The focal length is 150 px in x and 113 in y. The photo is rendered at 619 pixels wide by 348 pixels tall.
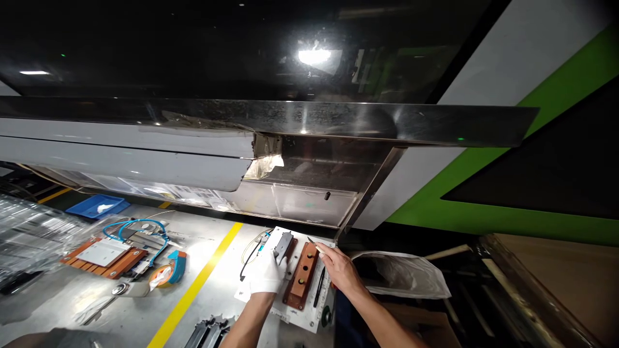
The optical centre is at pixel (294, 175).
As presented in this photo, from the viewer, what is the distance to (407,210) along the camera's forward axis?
69.0 centimetres

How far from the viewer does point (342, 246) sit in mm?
1549

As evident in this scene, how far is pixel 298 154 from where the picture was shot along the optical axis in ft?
3.00

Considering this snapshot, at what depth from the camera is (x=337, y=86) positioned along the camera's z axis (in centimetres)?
118.9

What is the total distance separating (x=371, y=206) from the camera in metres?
0.54

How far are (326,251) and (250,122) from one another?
0.45 m

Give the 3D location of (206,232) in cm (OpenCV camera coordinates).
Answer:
(-49.5, 42.1, 85.3)

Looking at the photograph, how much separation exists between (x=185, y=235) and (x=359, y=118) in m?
1.09

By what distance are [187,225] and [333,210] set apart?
86.2cm

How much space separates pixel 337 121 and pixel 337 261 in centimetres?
42.6

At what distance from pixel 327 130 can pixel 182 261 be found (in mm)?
986

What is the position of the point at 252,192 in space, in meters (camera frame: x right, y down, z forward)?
(-0.150, 0.080, 0.549)

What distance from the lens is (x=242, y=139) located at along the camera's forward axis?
0.450 ft

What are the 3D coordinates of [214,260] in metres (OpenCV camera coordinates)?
(-0.386, 0.544, 0.738)

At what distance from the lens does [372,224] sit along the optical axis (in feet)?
2.13

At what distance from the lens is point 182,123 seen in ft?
0.55

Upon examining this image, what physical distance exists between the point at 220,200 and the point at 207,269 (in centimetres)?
44.0

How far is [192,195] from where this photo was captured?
688 millimetres
